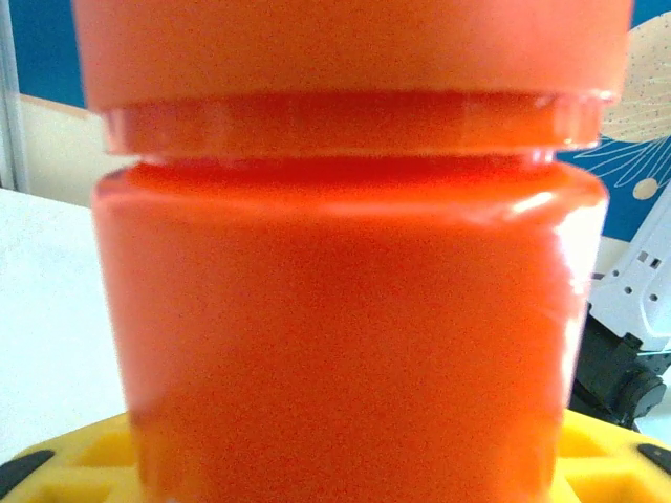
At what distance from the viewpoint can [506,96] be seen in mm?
48

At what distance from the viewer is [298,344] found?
48 millimetres

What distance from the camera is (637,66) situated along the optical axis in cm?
54.1

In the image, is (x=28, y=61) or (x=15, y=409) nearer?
(x=15, y=409)

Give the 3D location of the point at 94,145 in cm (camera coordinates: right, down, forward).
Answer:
(-36.3, -15.9, 61.5)

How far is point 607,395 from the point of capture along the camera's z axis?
0.344 meters

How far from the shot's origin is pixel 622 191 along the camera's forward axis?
61.9 cm

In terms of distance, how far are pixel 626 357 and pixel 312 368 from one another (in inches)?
14.88

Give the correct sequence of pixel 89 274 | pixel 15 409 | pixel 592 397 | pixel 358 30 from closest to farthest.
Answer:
pixel 358 30 < pixel 15 409 < pixel 592 397 < pixel 89 274

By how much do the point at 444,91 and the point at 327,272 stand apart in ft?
0.079

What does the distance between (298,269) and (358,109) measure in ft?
0.062

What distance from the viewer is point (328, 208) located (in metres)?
0.046

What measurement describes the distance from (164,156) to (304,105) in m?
0.020

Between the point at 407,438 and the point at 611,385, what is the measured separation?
37.6cm

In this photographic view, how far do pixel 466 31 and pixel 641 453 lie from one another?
0.217ft

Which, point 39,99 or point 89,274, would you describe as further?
point 39,99

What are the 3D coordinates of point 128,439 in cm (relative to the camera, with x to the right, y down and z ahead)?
(-3.6, 3.3, 7.0)

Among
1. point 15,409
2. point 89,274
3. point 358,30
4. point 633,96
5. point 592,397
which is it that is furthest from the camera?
point 633,96

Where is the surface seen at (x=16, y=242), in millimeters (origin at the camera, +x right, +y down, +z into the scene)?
(-386, -10, 492)

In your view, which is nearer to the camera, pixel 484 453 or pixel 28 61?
pixel 484 453

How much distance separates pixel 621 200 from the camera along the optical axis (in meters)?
0.626

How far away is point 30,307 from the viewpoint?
409 mm

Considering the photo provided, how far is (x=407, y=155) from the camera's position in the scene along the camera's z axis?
0.047 m
